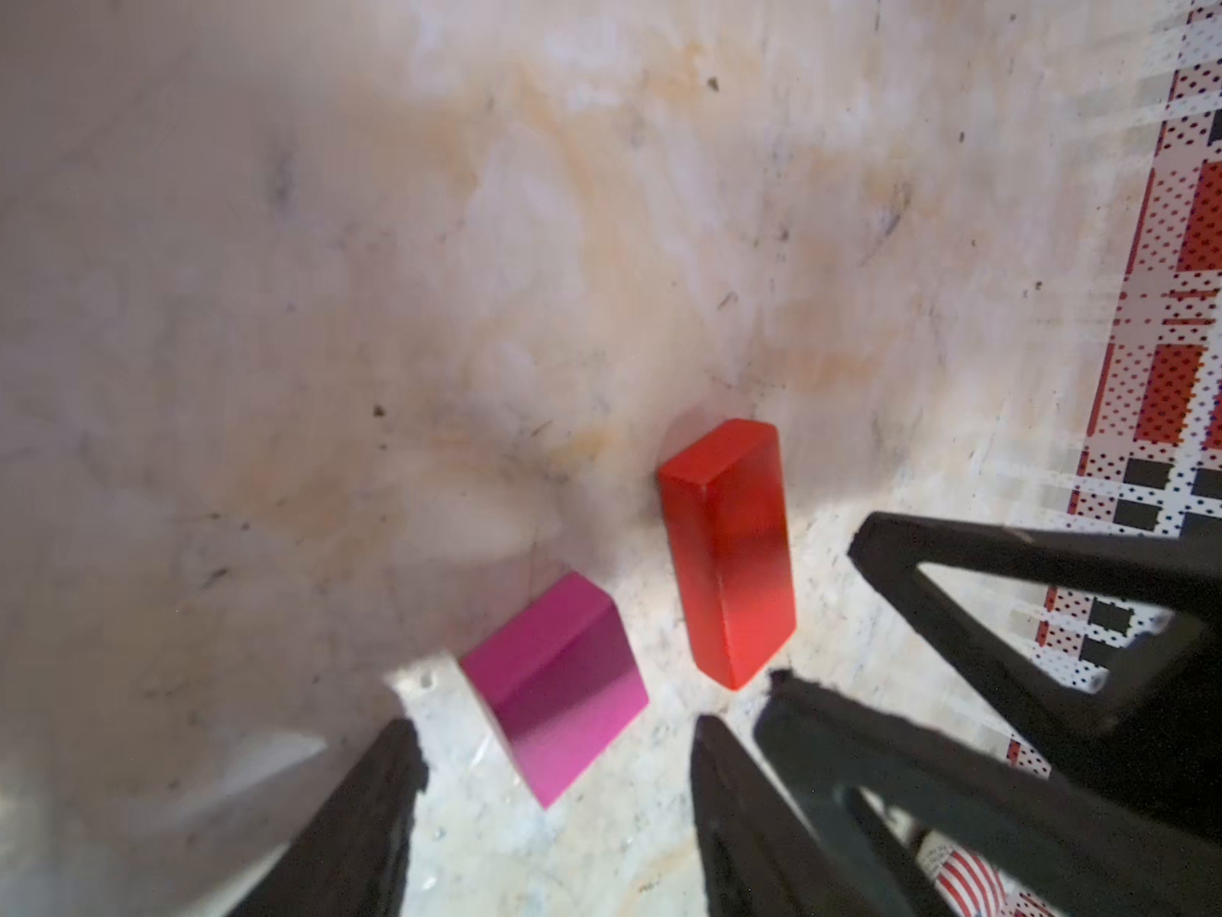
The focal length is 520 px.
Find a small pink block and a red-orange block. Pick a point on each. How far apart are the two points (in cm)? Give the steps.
Small pink block: at (551, 673), depth ≈ 9.7 cm
Red-orange block: at (719, 482), depth ≈ 11.4 cm
Offset in the image plane ≈ 5.0 cm
Depth offset = 11.4 - 9.7 = 1.7 cm
Total distance = sqrt(offset in the image plane^2 + depth offset^2) = sqrt(5.0^2 + 1.7^2) = 5.3 cm
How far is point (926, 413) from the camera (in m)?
0.205
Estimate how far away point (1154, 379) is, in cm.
39.0
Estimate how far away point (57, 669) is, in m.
0.065
